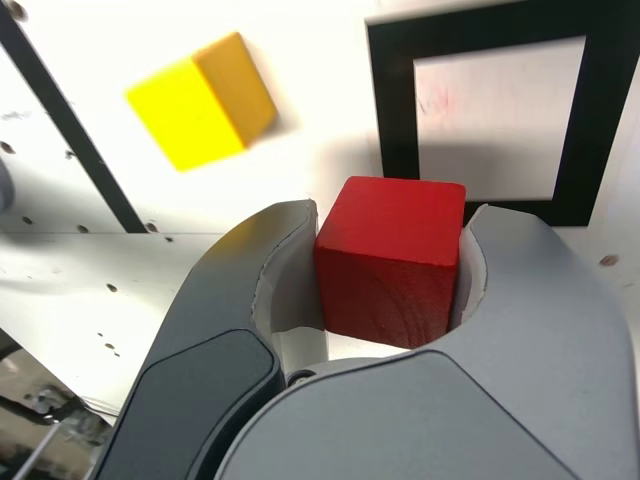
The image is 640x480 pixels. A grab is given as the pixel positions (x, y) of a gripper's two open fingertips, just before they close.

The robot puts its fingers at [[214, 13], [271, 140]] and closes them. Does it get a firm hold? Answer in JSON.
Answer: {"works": true}

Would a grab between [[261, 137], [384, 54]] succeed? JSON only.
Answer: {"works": false, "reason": "finger_hits_object"}

